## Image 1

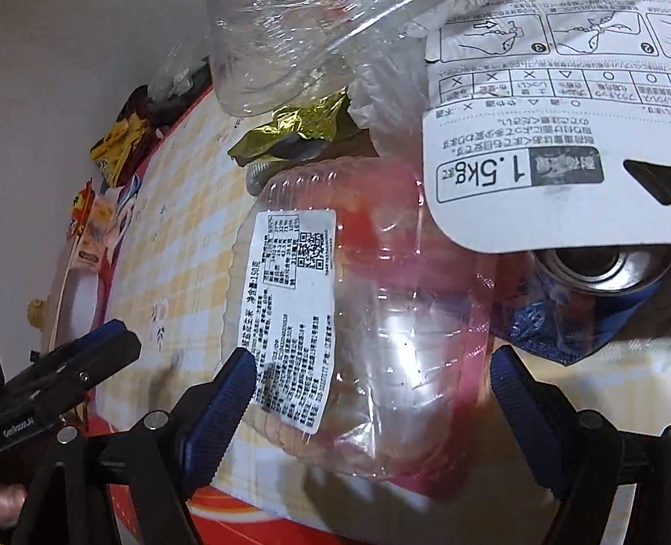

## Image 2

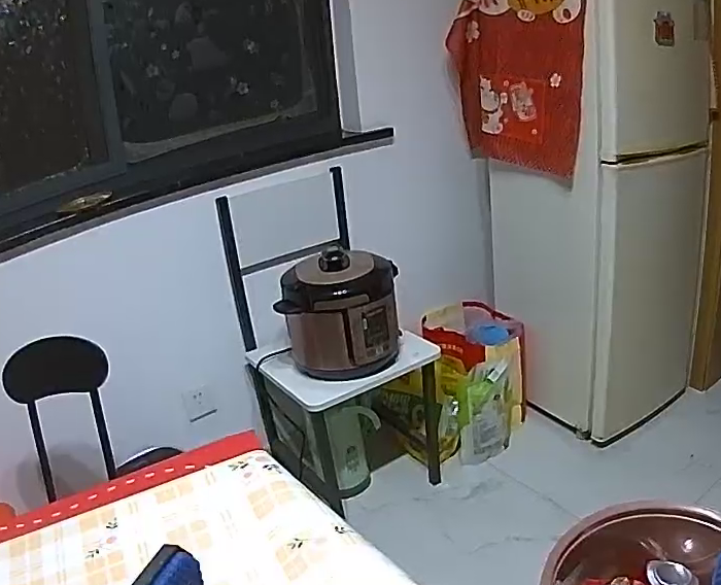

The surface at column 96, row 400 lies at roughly 1168 mm from the camera.
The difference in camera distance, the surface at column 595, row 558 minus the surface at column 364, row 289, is -823 mm.
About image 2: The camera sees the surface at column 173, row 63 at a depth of 1572 mm.
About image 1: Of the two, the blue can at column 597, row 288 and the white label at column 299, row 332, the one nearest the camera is the blue can.
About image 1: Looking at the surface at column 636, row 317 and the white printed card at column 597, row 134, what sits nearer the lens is the white printed card at column 597, row 134.
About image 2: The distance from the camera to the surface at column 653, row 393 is 1824 mm.
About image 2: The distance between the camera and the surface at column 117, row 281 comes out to 1498 mm.
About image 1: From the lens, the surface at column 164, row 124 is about 1063 mm away.
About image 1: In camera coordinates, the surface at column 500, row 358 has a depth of 99 mm.
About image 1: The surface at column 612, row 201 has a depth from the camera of 49 mm.
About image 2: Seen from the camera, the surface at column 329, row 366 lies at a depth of 1485 mm.
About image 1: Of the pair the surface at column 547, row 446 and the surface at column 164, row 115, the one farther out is the surface at column 164, row 115.
